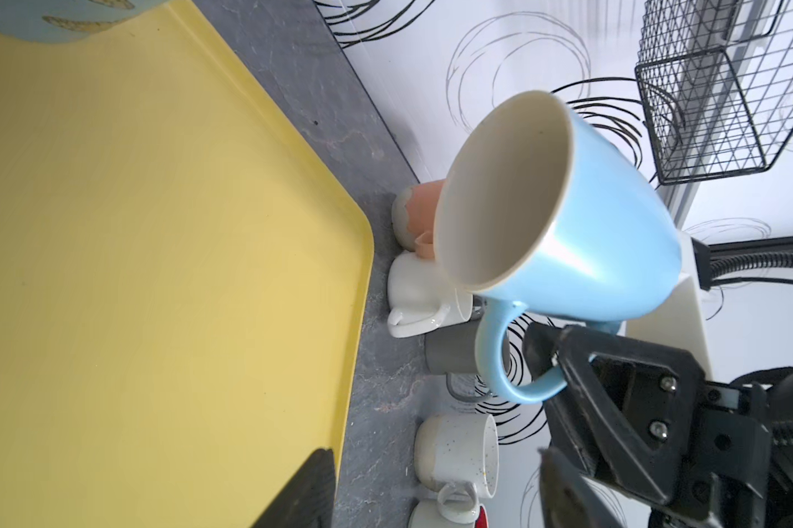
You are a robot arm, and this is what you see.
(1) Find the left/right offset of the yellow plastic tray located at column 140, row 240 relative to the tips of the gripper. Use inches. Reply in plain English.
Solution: Taken left-right from the claw, the yellow plastic tray located at column 140, row 240 is located 6 inches to the left.
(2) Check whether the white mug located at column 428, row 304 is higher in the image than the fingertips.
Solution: Yes.
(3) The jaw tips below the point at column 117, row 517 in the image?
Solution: No.
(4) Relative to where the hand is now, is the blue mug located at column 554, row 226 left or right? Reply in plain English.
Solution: Relative to the end effector, the blue mug located at column 554, row 226 falls on the right.
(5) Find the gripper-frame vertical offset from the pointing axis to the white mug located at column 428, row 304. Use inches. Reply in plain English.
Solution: The TCP, moving up or down in the gripper's own frame to center on the white mug located at column 428, row 304, needs to go 6 inches down.
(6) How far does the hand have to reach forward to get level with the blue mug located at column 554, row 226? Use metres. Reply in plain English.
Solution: Moving straight along its axis, the tool tip reaches the level of the blue mug located at column 554, row 226 after 0.05 metres.
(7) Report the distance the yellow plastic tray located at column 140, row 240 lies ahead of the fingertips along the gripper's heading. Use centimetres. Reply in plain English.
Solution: Along the tool axis, the yellow plastic tray located at column 140, row 240 sits beyond the tool tip by 11 centimetres.
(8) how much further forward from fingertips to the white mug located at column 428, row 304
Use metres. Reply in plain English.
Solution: In the gripper's forward direction, the gap from the tips to the white mug located at column 428, row 304 measures 0.29 metres.
